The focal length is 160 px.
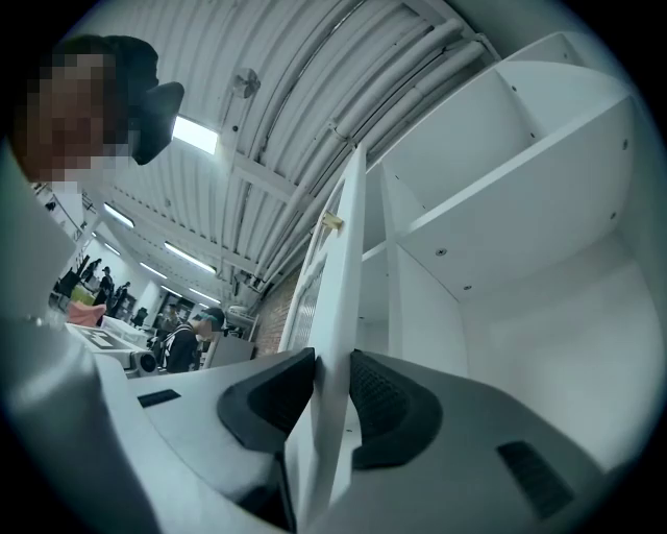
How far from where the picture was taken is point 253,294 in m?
3.372

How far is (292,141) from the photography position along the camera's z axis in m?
1.154

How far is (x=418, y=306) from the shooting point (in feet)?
0.552

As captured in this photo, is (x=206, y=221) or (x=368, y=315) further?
(x=206, y=221)

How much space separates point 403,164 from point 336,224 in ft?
1.210

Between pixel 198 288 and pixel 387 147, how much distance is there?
231.56 inches

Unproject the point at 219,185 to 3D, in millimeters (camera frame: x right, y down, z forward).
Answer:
(-1419, -1062, 1552)

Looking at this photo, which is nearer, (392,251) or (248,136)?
(392,251)

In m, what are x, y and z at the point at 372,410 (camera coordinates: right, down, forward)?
(0.022, 0.081, 0.072)

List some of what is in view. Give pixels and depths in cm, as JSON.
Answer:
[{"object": "small knob", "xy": [331, 221], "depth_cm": 15.6}]

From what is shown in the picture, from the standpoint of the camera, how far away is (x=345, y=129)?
745 mm

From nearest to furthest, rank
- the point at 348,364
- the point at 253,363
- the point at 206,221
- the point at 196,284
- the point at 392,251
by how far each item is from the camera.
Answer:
the point at 253,363 < the point at 348,364 < the point at 392,251 < the point at 206,221 < the point at 196,284

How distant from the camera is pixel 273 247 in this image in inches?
70.67

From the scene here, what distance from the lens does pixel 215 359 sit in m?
1.573

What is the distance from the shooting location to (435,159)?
0.323 metres

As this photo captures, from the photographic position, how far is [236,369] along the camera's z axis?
0.064 meters

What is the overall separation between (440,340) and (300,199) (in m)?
1.316

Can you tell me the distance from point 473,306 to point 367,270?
0.802 feet
